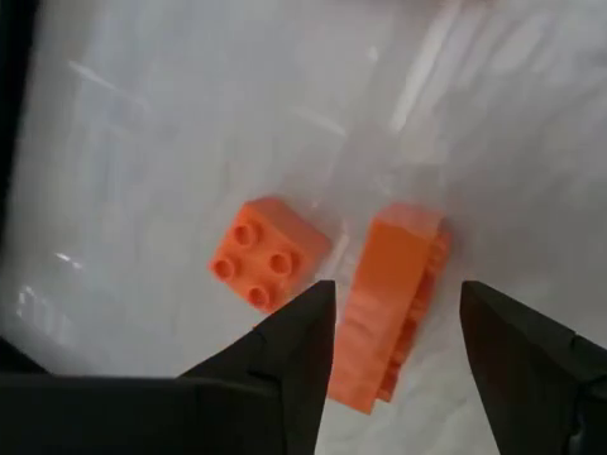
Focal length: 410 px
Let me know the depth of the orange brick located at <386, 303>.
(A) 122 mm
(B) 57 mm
(A) 122 mm
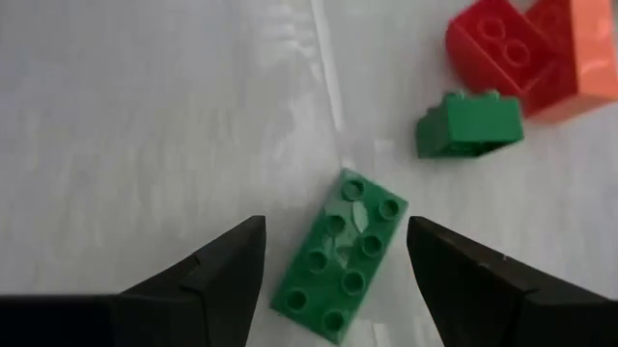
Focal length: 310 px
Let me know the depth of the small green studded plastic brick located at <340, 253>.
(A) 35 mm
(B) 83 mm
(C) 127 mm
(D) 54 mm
(C) 127 mm
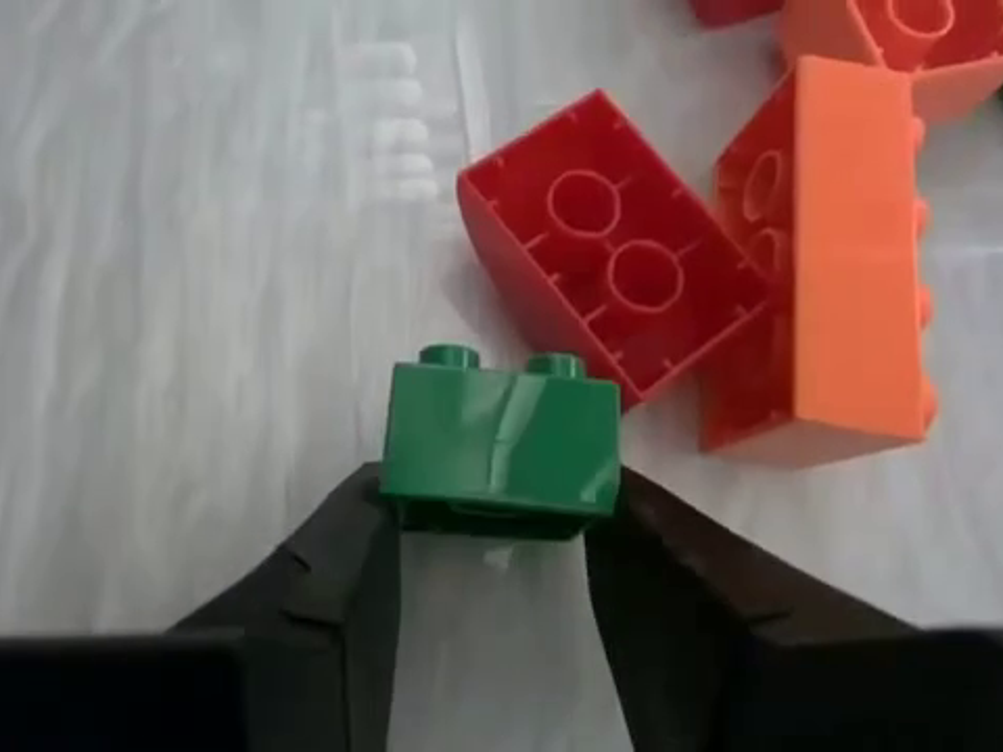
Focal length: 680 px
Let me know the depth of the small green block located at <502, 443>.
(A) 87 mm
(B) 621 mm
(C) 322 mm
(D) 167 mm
(A) 87 mm
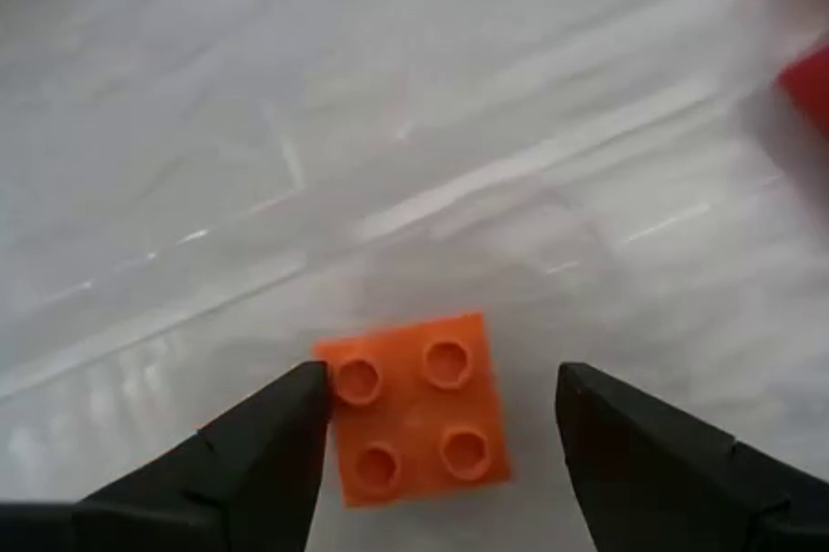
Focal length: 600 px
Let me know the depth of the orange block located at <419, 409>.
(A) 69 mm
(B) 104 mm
(B) 104 mm
